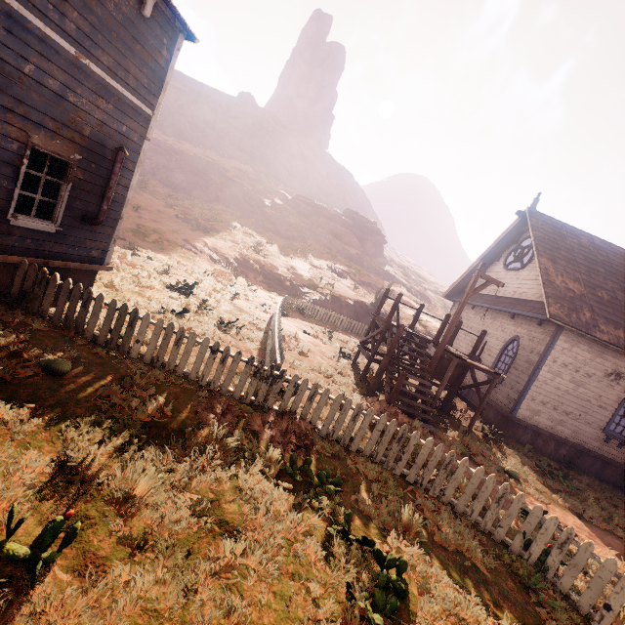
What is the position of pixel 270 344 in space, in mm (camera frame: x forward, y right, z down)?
(10656, -1415, 1082)

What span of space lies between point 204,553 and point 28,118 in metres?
7.49

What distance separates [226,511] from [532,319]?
14318mm

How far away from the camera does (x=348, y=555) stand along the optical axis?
4.02 m

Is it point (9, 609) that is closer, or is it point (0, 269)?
point (9, 609)

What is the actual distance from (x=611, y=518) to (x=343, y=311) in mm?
17824

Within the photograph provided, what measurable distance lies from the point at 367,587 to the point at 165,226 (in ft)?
89.1

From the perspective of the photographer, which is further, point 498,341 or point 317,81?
point 317,81

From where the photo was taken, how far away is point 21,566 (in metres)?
2.74

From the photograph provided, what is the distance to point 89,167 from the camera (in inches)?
270

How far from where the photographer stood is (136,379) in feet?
18.6

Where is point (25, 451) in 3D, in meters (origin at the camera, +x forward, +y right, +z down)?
(3.69, -3.38, 1.64)

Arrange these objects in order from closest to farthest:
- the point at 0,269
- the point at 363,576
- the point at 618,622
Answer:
1. the point at 363,576
2. the point at 618,622
3. the point at 0,269

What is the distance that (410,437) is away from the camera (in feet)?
20.8

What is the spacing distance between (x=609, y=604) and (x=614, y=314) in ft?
38.1

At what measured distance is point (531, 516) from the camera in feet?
17.7

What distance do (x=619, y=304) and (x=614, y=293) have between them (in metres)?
0.63

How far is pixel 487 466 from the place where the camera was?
27.9 ft

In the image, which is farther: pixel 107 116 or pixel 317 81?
pixel 317 81

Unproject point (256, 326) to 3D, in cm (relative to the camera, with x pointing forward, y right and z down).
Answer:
(1280, -230, 58)

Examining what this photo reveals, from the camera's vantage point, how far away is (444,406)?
12148 mm

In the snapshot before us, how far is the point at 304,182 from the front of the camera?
65312mm

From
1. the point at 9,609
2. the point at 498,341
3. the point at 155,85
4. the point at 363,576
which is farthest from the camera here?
the point at 498,341
